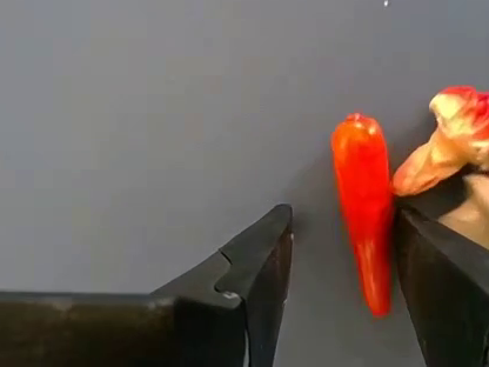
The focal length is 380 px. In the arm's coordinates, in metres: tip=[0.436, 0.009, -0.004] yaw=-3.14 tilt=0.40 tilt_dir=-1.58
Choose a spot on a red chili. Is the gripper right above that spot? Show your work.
Red chili: pixel (363, 226)
Going straight down, the gripper lands at: (336, 225)
Gap right in the picture ≈ 0.006 m
Gap up in the picture ≈ 0.002 m
Picture right, in the arm's axes = (cos(yaw), sin(yaw)) = (cos(-3.14), sin(-3.14)) = (-1.000, -0.002)
Picture up, in the arm's axes = (-sin(yaw), cos(yaw)) = (0.002, -1.000)
Move = gap right · picture right + gap up · picture up = 0.006 · (-1.000, -0.002) + 0.002 · (0.002, -1.000) = (-0.006, -0.002) m
Goal = tip + move = (0.436, 0.009) + (-0.006, -0.002) = (0.430, 0.007) m
Length of the move = √((-0.006)² + (-0.002)²) = 0.006 m
Lined up (within 0.02 m)? 0.006 < 0.02, so yes
